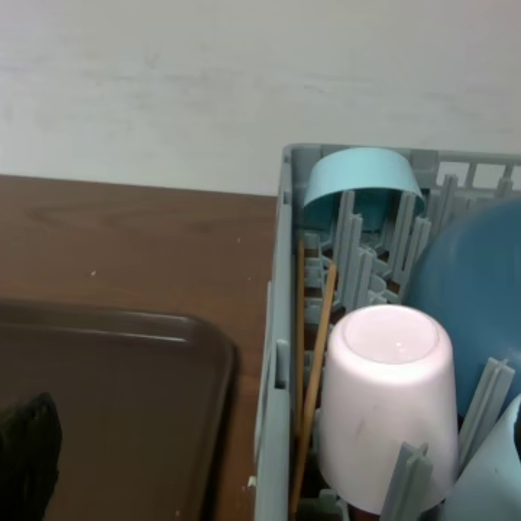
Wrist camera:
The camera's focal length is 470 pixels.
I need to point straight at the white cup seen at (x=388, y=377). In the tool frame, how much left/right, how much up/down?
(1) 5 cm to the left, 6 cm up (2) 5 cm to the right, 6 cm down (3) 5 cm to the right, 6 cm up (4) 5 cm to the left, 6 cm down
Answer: 2
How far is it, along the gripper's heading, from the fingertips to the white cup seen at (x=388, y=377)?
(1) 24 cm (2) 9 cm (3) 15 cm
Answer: 2
